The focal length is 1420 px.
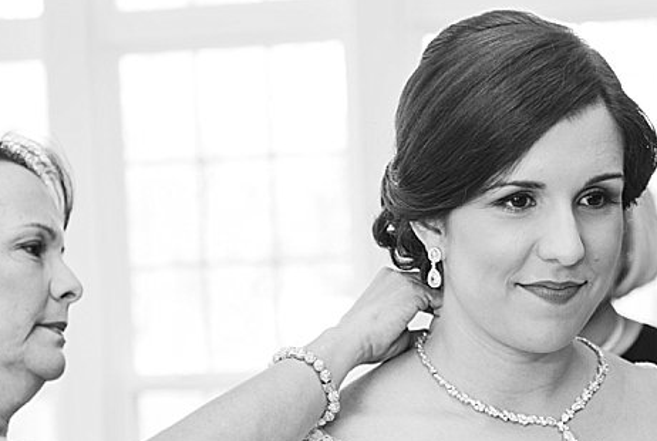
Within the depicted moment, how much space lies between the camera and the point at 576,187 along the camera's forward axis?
1349mm

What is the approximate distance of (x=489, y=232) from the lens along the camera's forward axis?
4.48 feet

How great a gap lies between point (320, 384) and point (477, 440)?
19cm

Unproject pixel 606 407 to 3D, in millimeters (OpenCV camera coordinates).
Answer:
(303, 204, 1535)

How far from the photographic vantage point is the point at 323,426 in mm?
1492

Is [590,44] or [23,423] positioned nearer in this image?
[590,44]

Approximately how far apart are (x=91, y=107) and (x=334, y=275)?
1.01 metres

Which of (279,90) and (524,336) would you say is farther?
(279,90)

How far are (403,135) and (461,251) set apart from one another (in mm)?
128

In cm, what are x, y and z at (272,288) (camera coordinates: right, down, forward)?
(-19, 23, 492)

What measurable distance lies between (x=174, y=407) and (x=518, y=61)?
3.77 m

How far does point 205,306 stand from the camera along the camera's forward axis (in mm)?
4955

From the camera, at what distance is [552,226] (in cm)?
134

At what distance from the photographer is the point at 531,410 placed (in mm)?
1504

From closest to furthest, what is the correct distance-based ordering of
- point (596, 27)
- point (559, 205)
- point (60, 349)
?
point (559, 205), point (60, 349), point (596, 27)

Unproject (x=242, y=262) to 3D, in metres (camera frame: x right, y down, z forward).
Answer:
(-0.30, 0.15, 4.95)

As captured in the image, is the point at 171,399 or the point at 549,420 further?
the point at 171,399

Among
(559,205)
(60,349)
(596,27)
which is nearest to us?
(559,205)

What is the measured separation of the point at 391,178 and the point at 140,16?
362 cm

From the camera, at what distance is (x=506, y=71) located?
1.34m

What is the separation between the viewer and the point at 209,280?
4947 mm

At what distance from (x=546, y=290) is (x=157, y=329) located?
371 centimetres

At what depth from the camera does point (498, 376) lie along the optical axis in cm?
149
